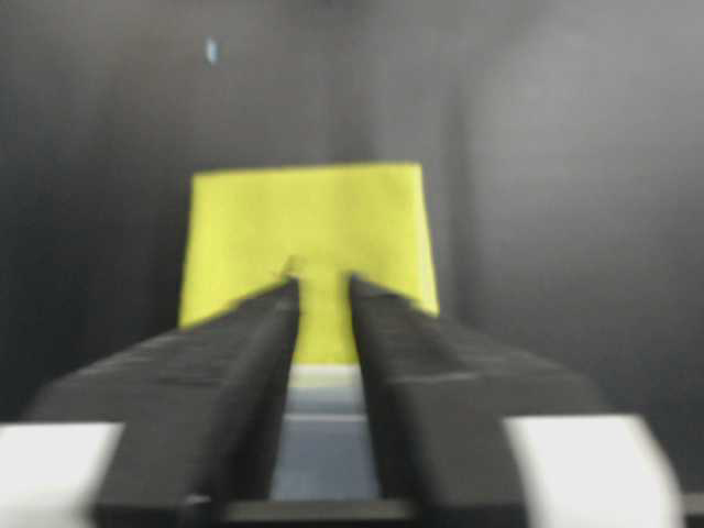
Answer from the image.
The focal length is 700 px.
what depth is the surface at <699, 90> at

0.518 meters

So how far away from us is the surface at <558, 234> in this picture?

0.475 meters

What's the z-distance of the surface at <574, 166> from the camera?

0.494 meters

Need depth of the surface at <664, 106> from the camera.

0.512 meters

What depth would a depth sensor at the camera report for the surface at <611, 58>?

0.531 meters

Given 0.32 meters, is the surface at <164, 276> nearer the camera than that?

no

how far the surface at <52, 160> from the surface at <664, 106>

0.452 meters

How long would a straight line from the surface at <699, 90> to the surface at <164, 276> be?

0.413 meters

